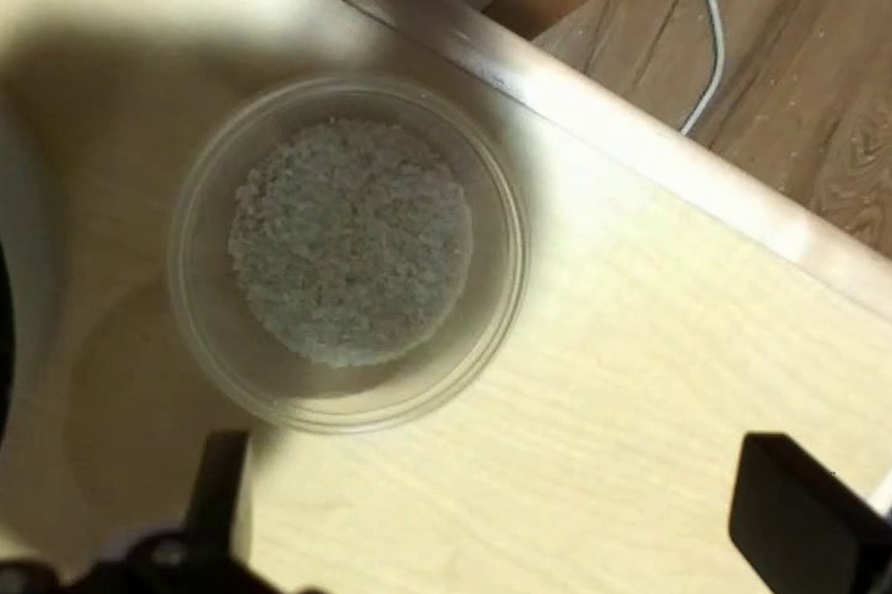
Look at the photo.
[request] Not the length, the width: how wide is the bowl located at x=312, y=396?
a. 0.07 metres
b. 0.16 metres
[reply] b.
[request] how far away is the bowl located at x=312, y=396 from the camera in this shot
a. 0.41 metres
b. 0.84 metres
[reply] a.
